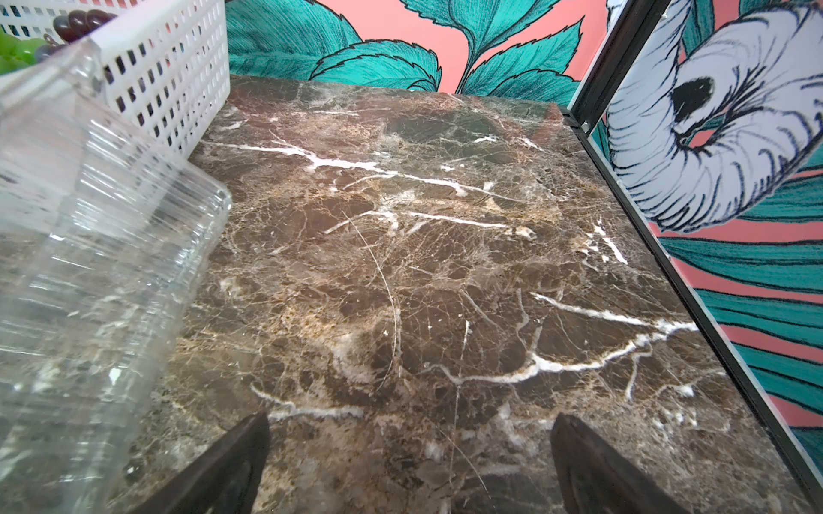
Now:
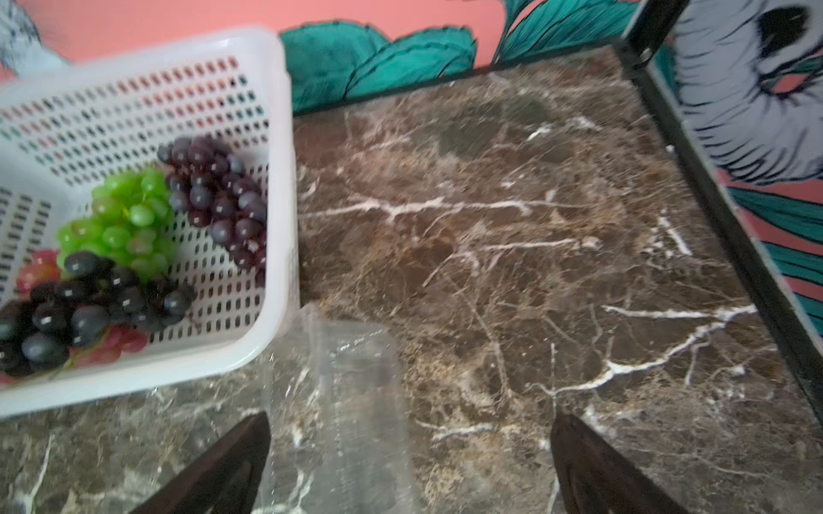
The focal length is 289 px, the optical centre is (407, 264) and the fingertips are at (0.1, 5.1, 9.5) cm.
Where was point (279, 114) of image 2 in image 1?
out of view
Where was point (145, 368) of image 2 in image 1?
out of view
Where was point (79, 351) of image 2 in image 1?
out of view
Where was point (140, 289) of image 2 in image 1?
out of view
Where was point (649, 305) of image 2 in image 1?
[584, 302]
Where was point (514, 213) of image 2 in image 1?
[448, 192]
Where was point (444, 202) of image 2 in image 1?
[376, 167]
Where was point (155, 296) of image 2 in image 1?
out of view
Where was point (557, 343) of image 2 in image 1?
[474, 322]
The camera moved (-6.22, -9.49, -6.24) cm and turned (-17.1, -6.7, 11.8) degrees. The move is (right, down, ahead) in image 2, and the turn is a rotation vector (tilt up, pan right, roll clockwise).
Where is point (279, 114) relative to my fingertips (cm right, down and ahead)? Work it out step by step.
Match in image 1: out of view, so can't triangulate
Depth: about 21.1 cm
Right of the camera: about -9.3 cm
Down from the camera: about -10.3 cm
From the fingertips = (right, down, depth) - fingertips = (-9.3, -10.3, 21.1) - (0.1, 5.1, 9.5) = (-9.4, -15.4, 11.6) cm
Between the fingers? no
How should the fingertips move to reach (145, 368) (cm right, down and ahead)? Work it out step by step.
Match in image 1: out of view, so can't triangulate
Depth: about 16.1 cm
Right of the camera: about -14.6 cm
Down from the camera: about 5.4 cm
From the fingertips = (right, down, depth) - fingertips = (-14.6, 5.4, 16.1) - (0.1, 5.1, 9.5) = (-14.7, 0.3, 6.6) cm
Between the fingers? no
